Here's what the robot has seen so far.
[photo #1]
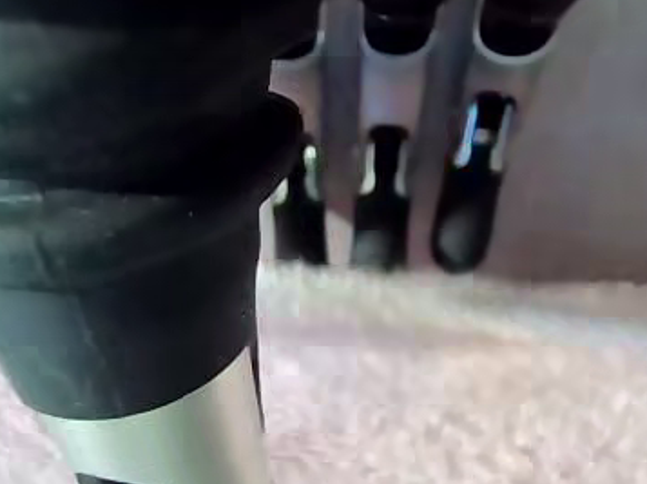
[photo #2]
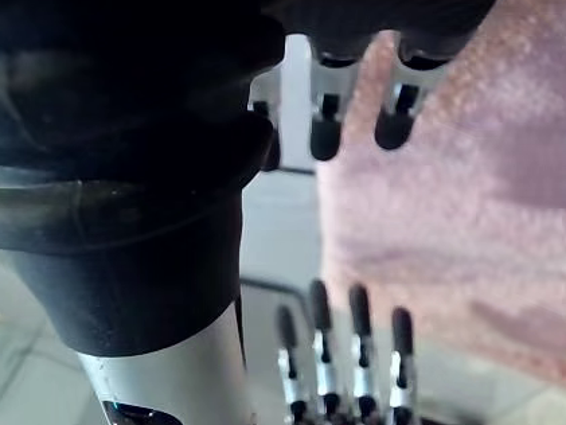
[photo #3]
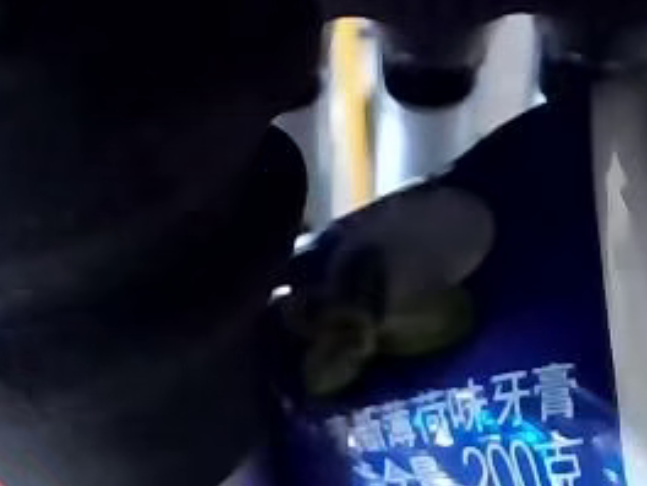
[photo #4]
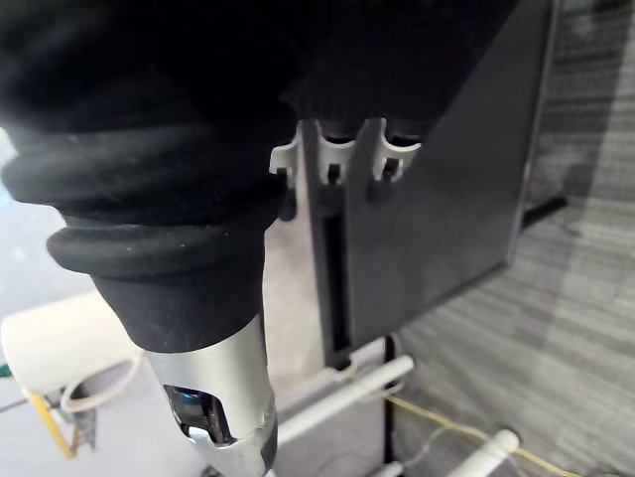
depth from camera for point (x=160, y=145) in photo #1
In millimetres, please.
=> 61
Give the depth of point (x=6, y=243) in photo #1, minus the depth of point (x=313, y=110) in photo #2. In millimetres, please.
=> -90
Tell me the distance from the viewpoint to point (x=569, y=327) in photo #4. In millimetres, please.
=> 659
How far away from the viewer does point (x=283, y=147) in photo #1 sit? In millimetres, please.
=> 72
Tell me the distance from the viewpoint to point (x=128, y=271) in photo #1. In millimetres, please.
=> 65
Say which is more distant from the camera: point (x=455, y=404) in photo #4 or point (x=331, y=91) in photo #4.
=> point (x=455, y=404) in photo #4
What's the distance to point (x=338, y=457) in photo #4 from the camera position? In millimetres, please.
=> 1234
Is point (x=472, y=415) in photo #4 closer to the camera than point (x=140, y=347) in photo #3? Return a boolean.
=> False
